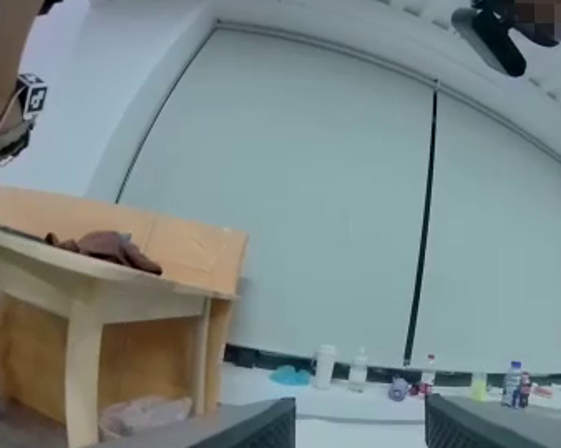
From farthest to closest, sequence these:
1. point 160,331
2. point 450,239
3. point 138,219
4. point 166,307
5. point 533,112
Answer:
point 533,112 > point 450,239 > point 138,219 > point 160,331 > point 166,307

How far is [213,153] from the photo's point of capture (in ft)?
4.80

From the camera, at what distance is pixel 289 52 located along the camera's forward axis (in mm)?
1728

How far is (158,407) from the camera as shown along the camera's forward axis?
69.3 centimetres

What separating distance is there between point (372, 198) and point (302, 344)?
87.7 centimetres

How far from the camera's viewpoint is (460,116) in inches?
61.83

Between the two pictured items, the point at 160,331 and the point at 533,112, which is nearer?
the point at 160,331

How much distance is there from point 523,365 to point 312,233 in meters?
1.71

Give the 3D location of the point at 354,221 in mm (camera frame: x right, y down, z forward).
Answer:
(389, -21, 1316)

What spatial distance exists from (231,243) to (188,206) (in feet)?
1.46

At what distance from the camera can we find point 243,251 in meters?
1.07

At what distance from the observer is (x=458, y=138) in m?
1.50

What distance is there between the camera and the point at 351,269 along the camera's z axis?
4.053 ft

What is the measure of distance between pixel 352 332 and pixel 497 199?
1.40 meters

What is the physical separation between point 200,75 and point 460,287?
213.7 centimetres

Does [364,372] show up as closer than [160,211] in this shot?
Yes

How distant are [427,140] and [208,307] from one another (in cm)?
161.9

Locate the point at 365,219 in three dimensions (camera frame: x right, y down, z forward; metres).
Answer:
(0.456, -0.032, 1.318)

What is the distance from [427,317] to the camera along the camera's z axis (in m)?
1.13

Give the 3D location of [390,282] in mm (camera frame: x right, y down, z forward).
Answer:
(573, 304, 1205)

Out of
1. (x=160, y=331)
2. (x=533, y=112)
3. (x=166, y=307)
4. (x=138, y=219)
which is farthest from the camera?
(x=533, y=112)

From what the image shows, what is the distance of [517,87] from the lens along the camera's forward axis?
1.38 metres

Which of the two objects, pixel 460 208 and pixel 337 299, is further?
pixel 460 208
